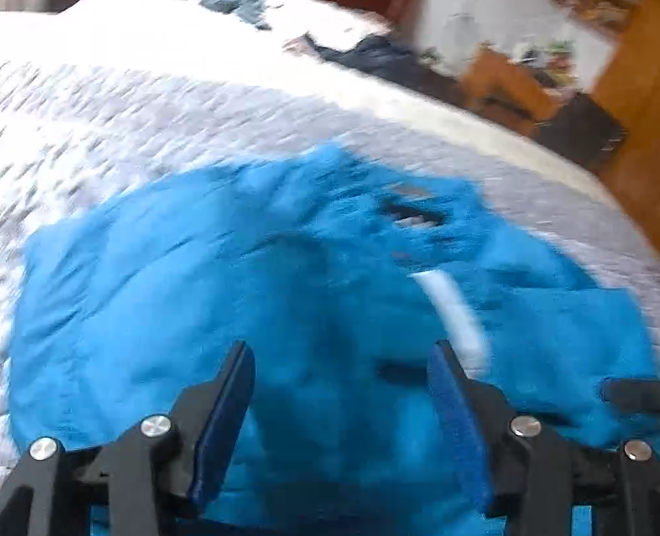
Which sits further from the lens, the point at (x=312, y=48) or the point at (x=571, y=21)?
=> The point at (x=571, y=21).
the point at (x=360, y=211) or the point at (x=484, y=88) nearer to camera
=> It's the point at (x=360, y=211).
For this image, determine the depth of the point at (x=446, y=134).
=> Estimated at 23.7 in.
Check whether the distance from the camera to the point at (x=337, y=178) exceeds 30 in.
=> no
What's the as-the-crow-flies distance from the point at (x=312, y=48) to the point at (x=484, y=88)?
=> It comes to 78.0 in.
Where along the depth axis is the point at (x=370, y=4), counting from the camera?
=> The camera is 90.7 in from the point at (x=370, y=4).
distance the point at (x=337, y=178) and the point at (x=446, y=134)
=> I get 13.4 in.
